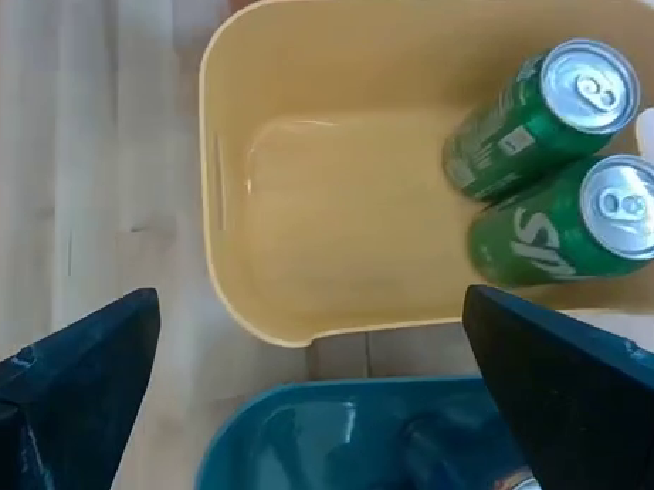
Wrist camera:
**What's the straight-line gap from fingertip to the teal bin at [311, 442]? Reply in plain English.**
The gap is 24.0 centimetres.

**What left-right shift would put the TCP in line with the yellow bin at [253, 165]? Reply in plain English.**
I'd say 3.0 centimetres left.

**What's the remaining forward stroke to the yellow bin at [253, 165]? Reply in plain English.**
Around 24.7 centimetres to go.

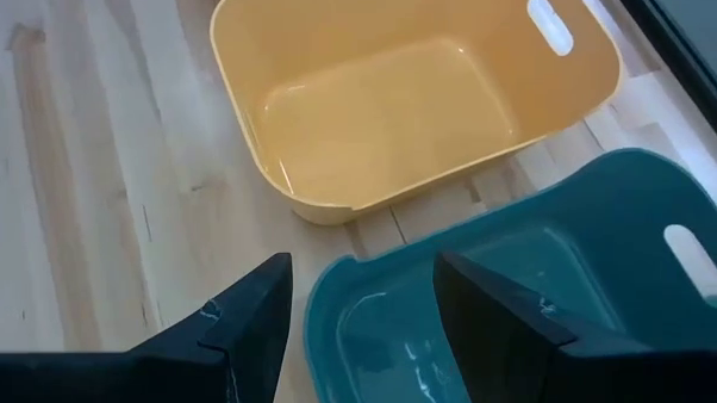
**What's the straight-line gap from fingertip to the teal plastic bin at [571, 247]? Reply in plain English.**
The gap is 31.1 centimetres.

